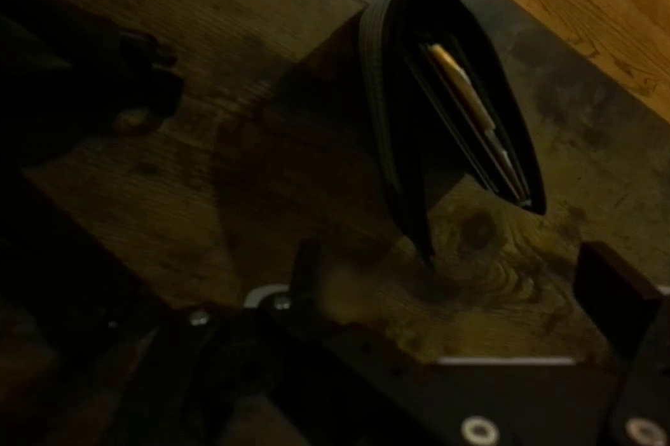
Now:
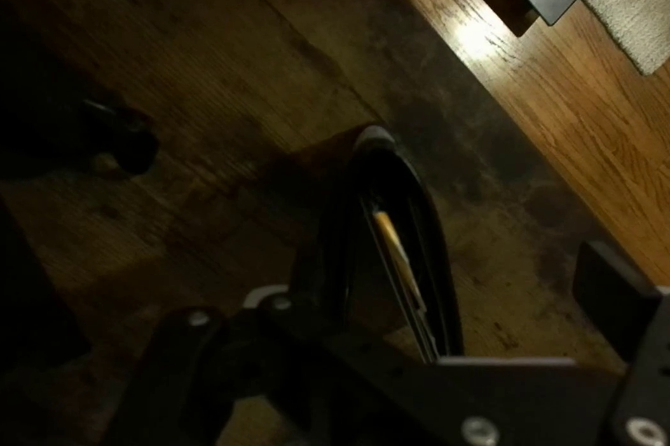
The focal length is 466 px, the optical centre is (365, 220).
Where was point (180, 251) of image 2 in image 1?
[226, 187]
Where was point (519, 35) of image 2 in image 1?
out of view
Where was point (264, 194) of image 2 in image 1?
[286, 108]
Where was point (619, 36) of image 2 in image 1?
out of view
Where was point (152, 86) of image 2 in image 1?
[150, 30]
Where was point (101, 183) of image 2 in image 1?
[131, 143]
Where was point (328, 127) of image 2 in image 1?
[325, 25]
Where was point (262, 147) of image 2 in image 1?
[271, 62]
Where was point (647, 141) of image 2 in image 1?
[552, 24]
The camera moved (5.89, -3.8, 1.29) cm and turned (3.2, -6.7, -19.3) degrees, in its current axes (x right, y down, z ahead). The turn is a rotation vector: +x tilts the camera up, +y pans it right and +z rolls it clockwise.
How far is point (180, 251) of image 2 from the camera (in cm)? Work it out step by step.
Same point in image 1: (226, 187)
Lens distortion: small
Corrected for the turn = (226, 187) rotated by (-3.2, 6.7, 19.3) degrees = (297, 179)
Disparity in x = 297 - 180 = 117 px
Pixels from centre = 297 - 365 = -68 px
Depth = (focal length × move right - pixels from centre × move ahead) / disparity = (466 × 5.89 - (-68) × 1.29) / 117 = (2744.74 - (-87.72)) / 117 = 2832.46 / 117 = 24.2 cm
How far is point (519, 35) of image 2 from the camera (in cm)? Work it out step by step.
Same point in image 1: out of view, so can't triangulate
Depth by eye ≈ 102.0 cm
